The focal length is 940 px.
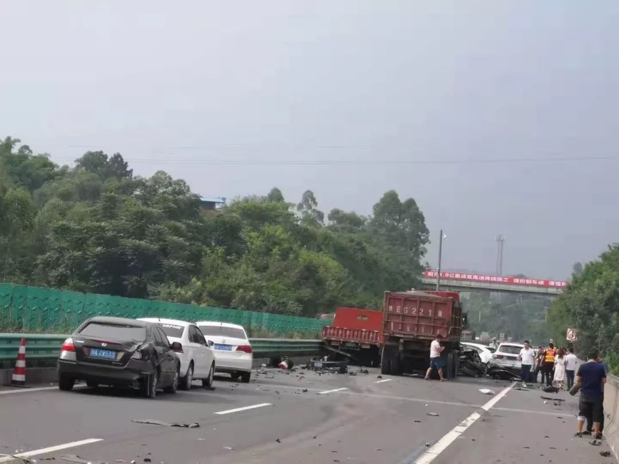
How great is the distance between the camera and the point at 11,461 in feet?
27.8

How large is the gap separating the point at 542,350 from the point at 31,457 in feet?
107

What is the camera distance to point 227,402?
1742cm

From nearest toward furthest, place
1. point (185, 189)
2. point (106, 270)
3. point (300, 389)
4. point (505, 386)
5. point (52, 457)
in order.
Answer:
point (52, 457) < point (300, 389) < point (505, 386) < point (106, 270) < point (185, 189)

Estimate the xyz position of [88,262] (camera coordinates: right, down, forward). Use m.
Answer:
(-13.91, 1.93, 59.28)

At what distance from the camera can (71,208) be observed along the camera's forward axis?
78875 millimetres

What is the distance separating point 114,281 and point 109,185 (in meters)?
16.5

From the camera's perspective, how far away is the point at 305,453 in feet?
36.4

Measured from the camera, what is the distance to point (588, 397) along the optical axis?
610 inches

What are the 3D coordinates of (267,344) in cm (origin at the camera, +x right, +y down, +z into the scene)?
(-150, 407, 3406)

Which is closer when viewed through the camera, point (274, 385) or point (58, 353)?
point (58, 353)

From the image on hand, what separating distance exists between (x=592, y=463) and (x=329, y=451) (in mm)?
3568

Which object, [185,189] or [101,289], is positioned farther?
[185,189]

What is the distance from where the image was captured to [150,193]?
69.1 meters

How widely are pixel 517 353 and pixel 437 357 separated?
27.7 ft

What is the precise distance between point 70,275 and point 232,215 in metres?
20.2

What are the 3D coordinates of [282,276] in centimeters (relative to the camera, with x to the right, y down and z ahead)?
(-230, 381, 7969)

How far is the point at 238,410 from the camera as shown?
627 inches

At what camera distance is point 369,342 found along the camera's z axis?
125ft

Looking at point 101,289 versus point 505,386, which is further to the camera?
point 101,289

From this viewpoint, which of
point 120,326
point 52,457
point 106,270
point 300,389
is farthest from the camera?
point 106,270

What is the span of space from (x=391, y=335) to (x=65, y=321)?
13.3m

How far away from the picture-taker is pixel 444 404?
69.8 ft
